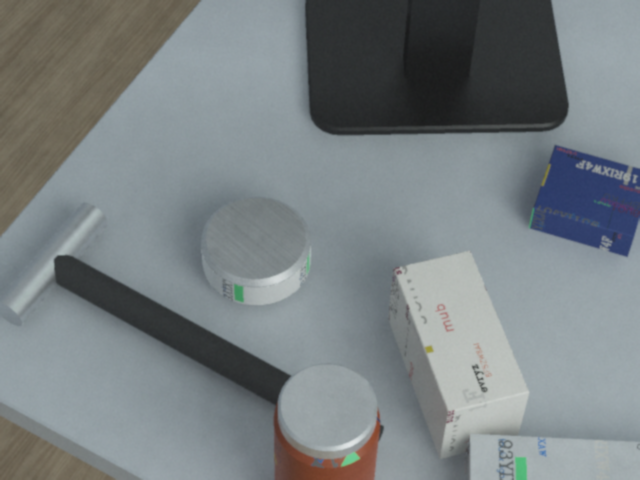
How do the jar at pixel (326,426) and the box at pixel (588,201) compare, which is closer to the camera?
The jar
How far back from the lens is point (539,61) (cm)? Round it.
134 centimeters
I'm trying to tell which is farther from the camera, point (564,349) or point (326,417).
Point (564,349)
What's the range from the camera to the can at pixel (256,251) (cm)? Round it.
119 centimeters
